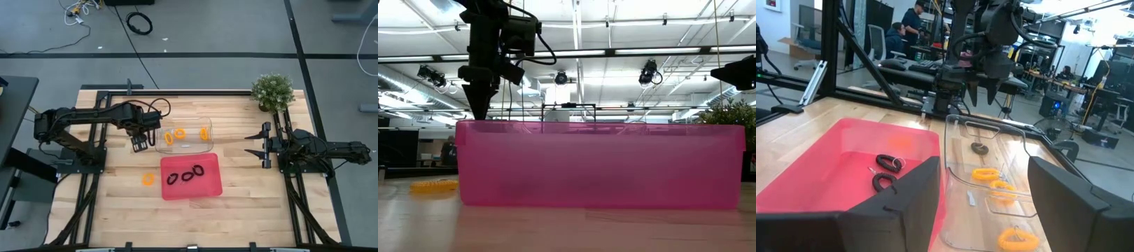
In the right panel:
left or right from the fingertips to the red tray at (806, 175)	Left.
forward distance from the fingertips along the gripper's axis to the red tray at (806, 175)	16.3 cm.
